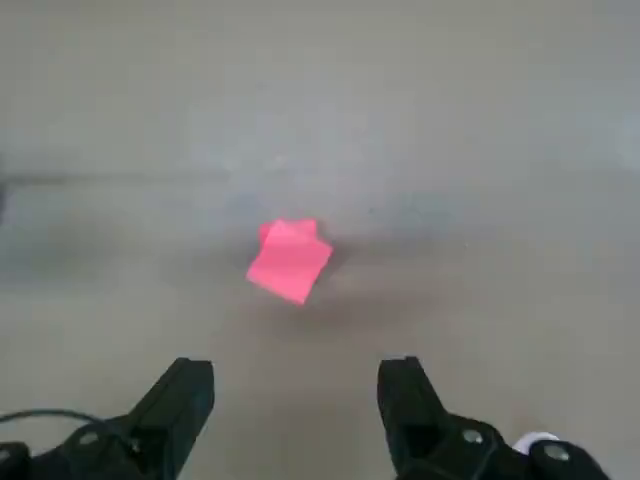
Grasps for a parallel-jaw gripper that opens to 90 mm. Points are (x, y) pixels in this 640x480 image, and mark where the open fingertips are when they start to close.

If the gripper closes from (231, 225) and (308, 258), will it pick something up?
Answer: No

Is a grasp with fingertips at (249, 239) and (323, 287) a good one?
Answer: Yes

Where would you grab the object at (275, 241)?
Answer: [[254, 237], [326, 276]]

